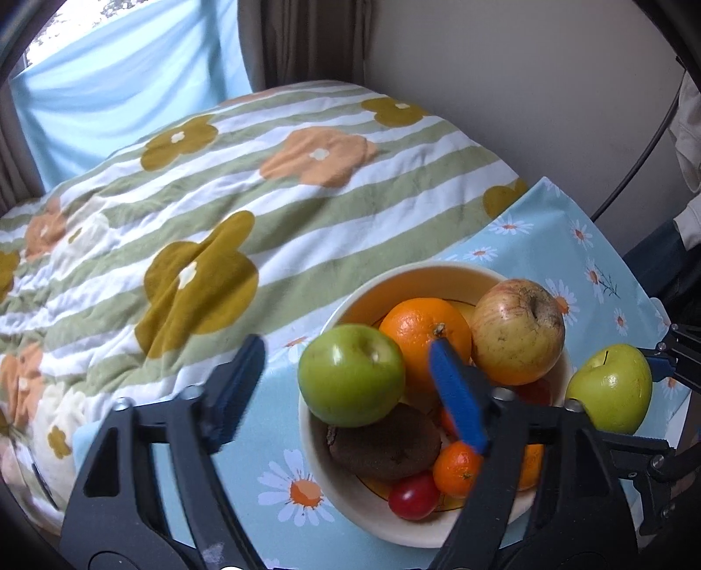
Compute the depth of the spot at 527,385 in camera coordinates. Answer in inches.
Around 5.7 inches
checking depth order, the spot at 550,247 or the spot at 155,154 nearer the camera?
The spot at 550,247
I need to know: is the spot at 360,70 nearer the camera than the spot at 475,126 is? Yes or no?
No
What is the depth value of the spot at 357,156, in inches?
Around 23.8 inches
